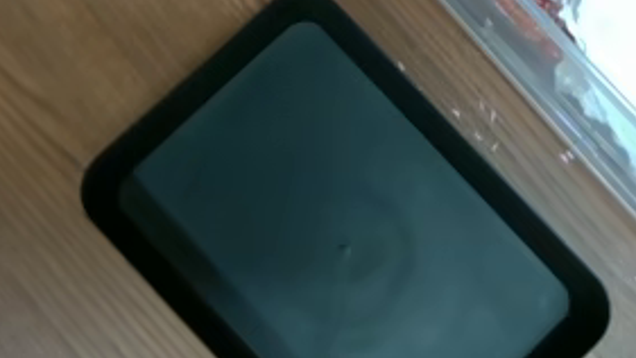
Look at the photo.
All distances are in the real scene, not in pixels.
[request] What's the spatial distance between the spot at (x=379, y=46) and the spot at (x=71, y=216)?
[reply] Roughly 21.7cm
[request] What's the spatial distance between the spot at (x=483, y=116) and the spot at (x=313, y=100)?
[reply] Roughly 10.7cm
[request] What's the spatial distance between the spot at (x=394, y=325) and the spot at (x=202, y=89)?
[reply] Roughly 18.7cm
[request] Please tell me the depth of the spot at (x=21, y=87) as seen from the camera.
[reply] Roughly 46.3cm
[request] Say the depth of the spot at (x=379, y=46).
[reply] Roughly 46.2cm
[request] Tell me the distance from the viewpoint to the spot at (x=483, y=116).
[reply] Roughly 45.9cm
